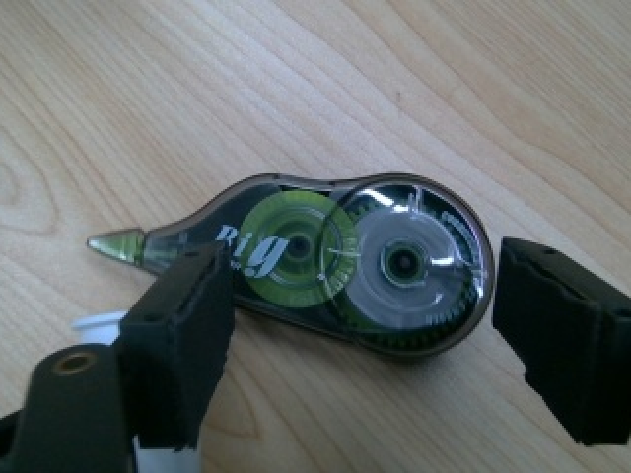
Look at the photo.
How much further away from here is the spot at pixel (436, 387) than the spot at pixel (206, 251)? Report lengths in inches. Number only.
1.3

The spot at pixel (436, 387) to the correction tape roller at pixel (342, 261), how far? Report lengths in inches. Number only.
1.8

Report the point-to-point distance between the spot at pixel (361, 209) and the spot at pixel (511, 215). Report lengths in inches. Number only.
2.2

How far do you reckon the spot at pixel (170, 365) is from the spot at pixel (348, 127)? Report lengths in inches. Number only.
3.7

